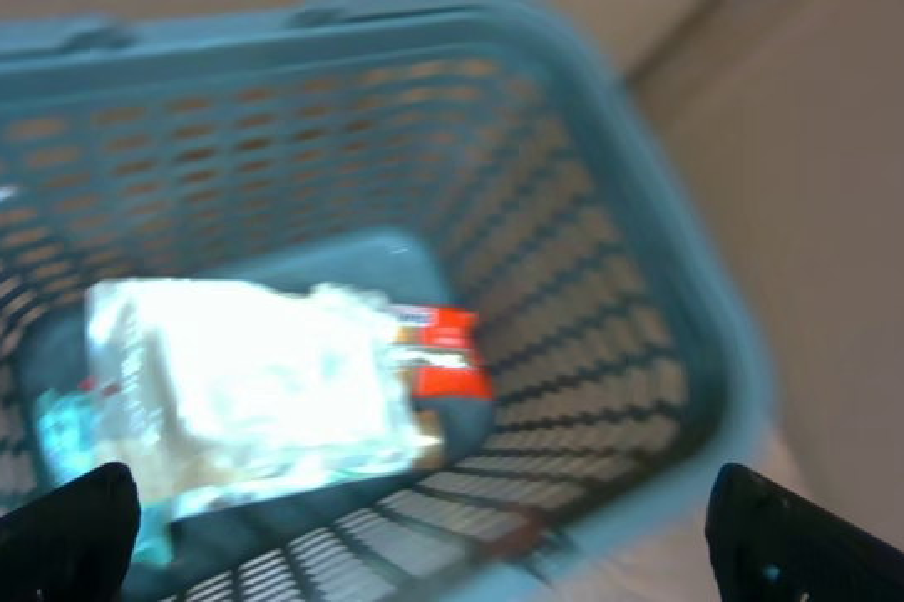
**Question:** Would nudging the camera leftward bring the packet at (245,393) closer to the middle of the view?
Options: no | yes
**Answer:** yes

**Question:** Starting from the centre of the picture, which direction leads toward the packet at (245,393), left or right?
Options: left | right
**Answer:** left

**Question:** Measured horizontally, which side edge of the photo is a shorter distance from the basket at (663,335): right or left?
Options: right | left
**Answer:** right

